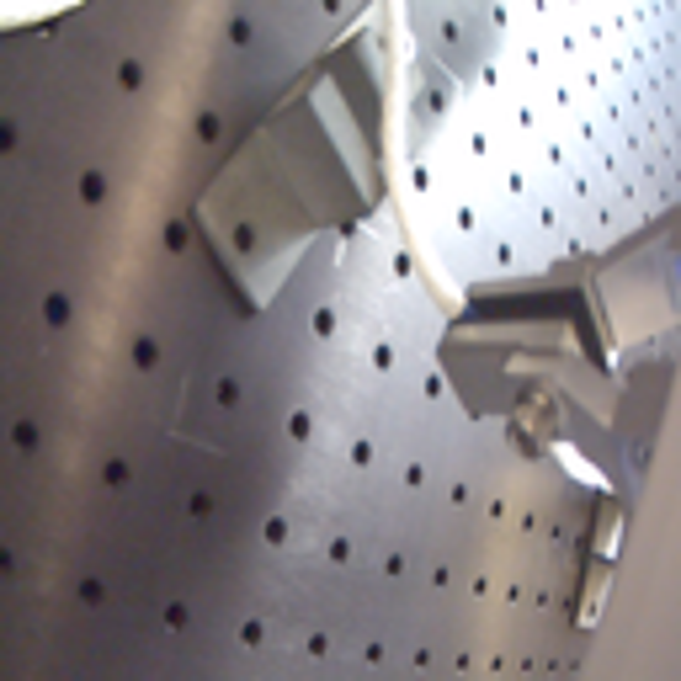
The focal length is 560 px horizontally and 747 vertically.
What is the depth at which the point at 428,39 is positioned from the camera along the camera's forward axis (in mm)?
208

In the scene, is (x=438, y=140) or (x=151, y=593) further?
(x=438, y=140)

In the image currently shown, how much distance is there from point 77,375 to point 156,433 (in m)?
0.027

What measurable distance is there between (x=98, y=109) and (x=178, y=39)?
0.099 feet

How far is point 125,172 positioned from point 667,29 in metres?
0.383

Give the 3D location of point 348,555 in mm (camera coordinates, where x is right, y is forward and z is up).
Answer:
(1, 191, -56)

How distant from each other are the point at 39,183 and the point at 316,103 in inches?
3.01

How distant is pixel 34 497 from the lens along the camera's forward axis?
134 millimetres

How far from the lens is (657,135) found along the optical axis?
0.320m

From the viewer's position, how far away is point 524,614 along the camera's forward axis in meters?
0.248

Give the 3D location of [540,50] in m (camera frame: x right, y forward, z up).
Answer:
(0.095, 0.248, 0.108)

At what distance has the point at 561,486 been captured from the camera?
0.866ft

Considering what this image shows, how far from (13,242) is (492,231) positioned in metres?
0.177

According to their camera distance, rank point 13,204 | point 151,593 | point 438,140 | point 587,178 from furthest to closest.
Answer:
point 587,178 → point 438,140 → point 151,593 → point 13,204

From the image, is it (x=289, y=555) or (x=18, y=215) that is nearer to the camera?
(x=18, y=215)

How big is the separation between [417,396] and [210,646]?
9.9 cm

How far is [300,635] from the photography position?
182mm

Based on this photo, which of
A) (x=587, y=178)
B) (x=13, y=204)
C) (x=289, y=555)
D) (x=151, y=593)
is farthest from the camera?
(x=587, y=178)

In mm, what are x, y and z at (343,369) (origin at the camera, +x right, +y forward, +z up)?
(-1, 188, -6)

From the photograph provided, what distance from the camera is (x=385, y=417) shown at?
0.649 ft

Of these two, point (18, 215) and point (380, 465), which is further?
point (380, 465)

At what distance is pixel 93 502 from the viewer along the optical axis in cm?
14.4

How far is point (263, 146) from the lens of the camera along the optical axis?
6.29 inches
